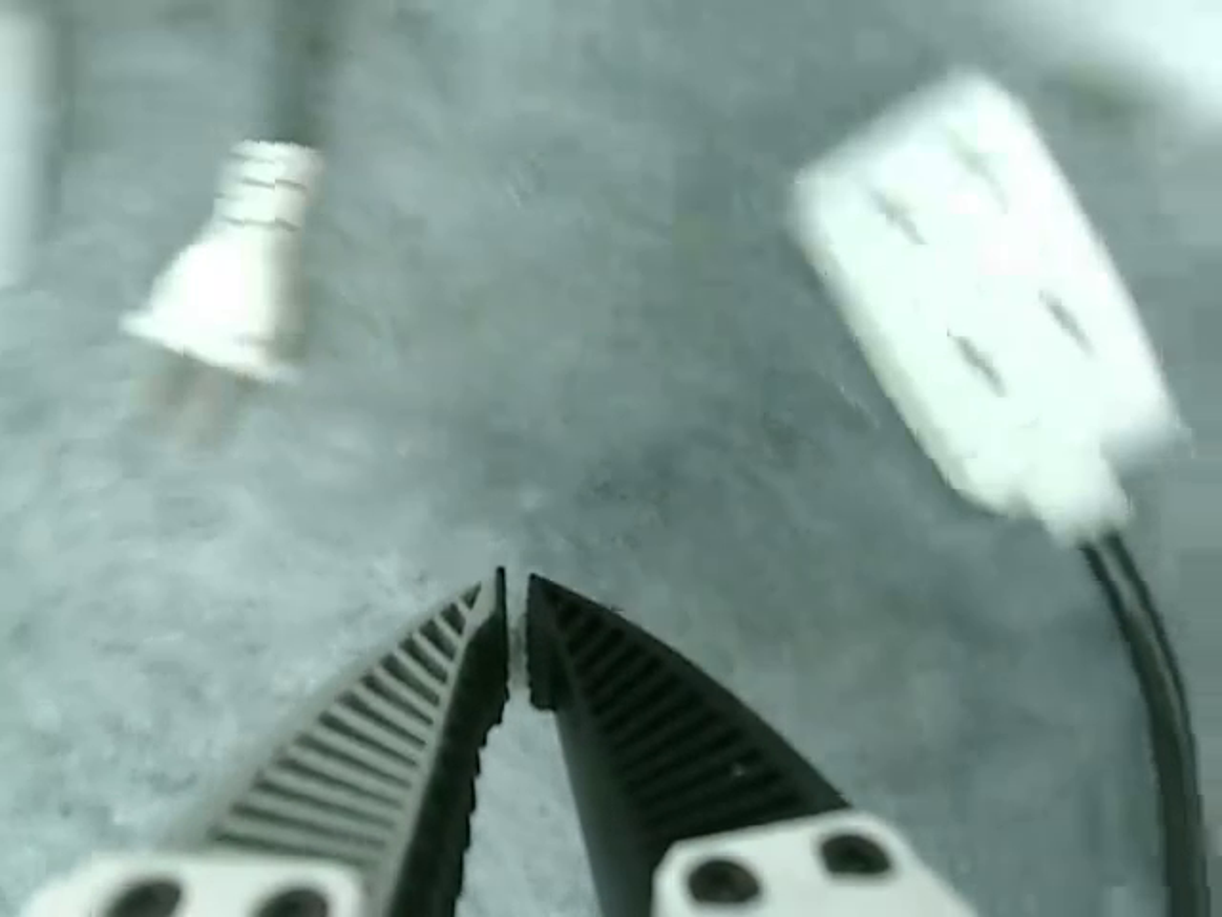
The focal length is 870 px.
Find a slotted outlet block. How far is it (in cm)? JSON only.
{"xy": [974, 308], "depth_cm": 10.8}
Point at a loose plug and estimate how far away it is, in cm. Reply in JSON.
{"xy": [231, 287], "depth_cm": 12.7}
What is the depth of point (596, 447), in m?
0.13
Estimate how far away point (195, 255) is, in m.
0.13
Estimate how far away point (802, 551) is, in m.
0.13
